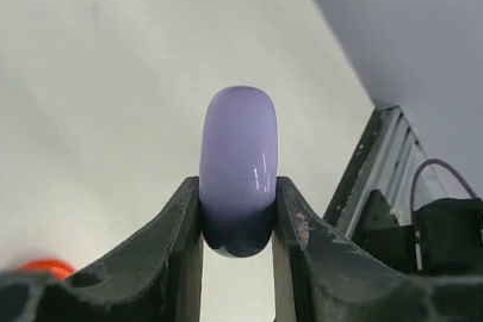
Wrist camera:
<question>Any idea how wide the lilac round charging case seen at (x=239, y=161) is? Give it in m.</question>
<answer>0.019</answer>
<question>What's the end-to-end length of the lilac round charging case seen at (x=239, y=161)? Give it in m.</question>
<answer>0.044</answer>
